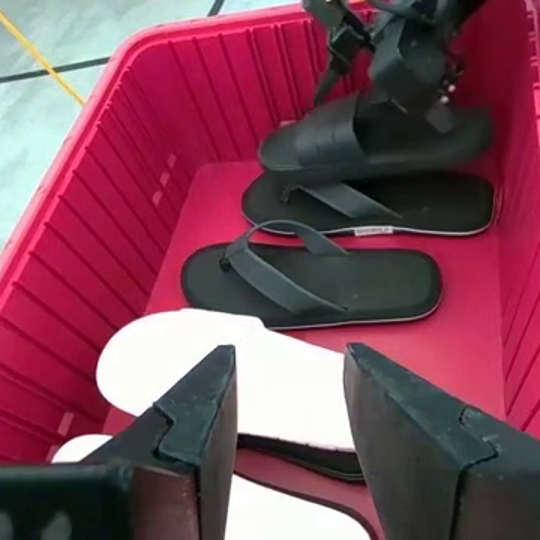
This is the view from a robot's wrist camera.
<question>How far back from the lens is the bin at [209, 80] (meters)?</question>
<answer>0.578</answer>
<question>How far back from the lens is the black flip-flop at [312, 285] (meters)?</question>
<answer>0.534</answer>
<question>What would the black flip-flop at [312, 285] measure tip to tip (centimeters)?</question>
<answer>29.3</answer>
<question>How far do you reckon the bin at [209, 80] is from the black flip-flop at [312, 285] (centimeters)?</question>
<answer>27.4</answer>
